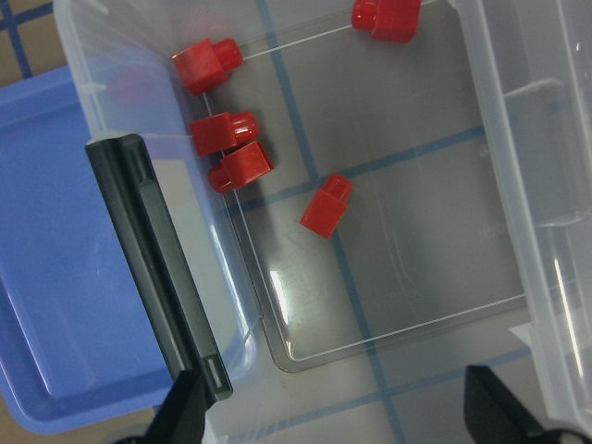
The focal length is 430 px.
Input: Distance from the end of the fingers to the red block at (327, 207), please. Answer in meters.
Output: 0.240 m
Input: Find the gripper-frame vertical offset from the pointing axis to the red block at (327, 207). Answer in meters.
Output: 0.046 m up
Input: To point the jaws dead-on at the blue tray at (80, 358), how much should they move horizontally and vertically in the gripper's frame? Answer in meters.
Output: 0.246 m left; 0.119 m down
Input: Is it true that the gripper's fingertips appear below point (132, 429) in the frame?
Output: no
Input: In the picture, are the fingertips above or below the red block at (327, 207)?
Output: below
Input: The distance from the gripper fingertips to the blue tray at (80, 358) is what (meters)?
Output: 0.392 m
